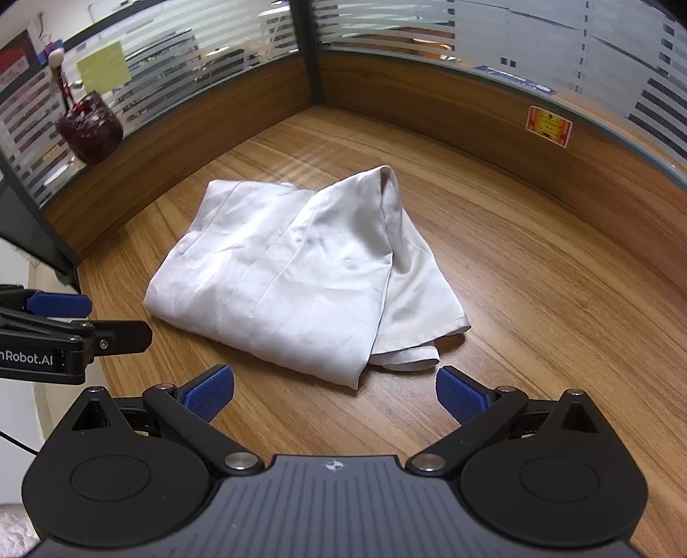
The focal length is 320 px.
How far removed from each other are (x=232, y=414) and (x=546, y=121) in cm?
51.6

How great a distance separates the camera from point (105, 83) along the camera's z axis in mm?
322

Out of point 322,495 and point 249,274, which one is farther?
point 249,274

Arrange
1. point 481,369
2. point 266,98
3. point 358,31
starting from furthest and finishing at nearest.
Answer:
point 266,98 > point 358,31 > point 481,369

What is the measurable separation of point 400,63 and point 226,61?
1.014 ft

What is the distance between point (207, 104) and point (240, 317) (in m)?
0.409

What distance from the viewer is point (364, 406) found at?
27.1 cm

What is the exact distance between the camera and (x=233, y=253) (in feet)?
1.161

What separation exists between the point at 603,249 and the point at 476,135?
0.254 m

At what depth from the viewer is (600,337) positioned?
0.847 ft

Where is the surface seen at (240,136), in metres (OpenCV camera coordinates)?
(-0.183, -0.299, 0.552)

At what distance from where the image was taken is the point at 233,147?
0.559m

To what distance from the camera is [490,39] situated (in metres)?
0.294

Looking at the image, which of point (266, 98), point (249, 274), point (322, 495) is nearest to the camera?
point (322, 495)

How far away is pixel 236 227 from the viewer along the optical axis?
1.287ft

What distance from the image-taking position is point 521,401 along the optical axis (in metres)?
0.077

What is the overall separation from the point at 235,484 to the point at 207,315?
29.2 cm

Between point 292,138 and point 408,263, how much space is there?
363 mm

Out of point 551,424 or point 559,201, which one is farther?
point 559,201

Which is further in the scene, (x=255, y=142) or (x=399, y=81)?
(x=255, y=142)

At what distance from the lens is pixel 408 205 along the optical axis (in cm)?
40.0

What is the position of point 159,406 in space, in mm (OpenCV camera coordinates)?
(-48, 32, 74)

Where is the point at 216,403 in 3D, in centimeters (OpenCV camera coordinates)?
(-4.3, 4.2, 10.7)
